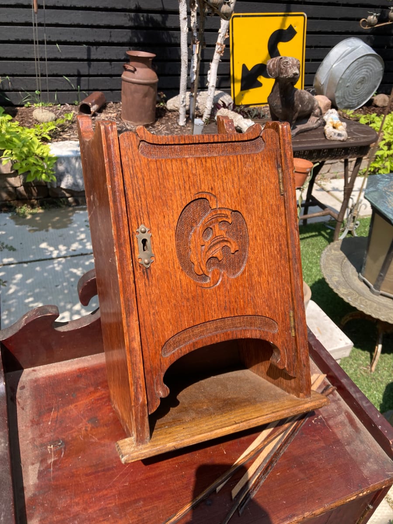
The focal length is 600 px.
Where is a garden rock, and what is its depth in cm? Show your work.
Location: (199, 101)
Endpoints: (167, 105), (231, 98)
Apparent size = sqrt((231 - 167)**2 + (105 - 98)**2) = 64 px
Actual size ~ 52.6 cm
Distance from the camera = focal length * actual size / apparent size = 600 * 52.6 / 64 = 493.1 cm
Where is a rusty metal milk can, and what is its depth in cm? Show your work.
Location: (139, 89)
Endpoints: (138, 125), (139, 50)
Apparent size = sqrt((139 - 138)**2 + (125 - 50)**2) = 75 px
Actual size ~ 53.9 cm
Distance from the camera = focal length * actual size / apparent size = 600 * 53.9 / 75 = 431.2 cm
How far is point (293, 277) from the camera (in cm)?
206.7
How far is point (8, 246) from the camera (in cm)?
359.6
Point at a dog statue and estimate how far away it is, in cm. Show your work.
Location: (291, 96)
Endpoints: (274, 57), (306, 130)
Apparent size = sqrt((306 - 274)**2 + (130 - 57)**2) = 80 px
Actual size ~ 45.5 cm
Distance from the camera = focal length * actual size / apparent size = 600 * 45.5 / 80 = 341.2 cm
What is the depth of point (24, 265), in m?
3.46
